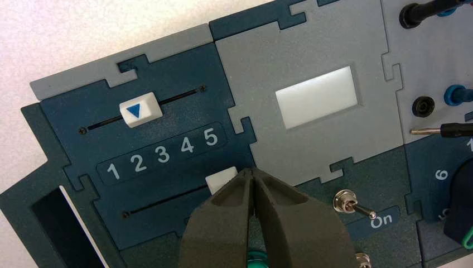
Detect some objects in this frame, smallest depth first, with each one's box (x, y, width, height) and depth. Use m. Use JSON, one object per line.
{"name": "puzzle-piece task board", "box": [0, 0, 473, 268], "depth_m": 0.137}
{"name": "black probe plug", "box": [411, 123, 62, 15], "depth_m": 0.138}
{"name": "black round socket", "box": [399, 3, 22, 26], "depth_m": 0.141}
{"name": "blue plug", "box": [444, 85, 29, 21], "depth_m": 0.154}
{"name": "black round socket", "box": [412, 96, 23, 21], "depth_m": 0.155}
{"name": "metal toggle switch", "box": [333, 189, 44, 30], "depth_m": 0.157}

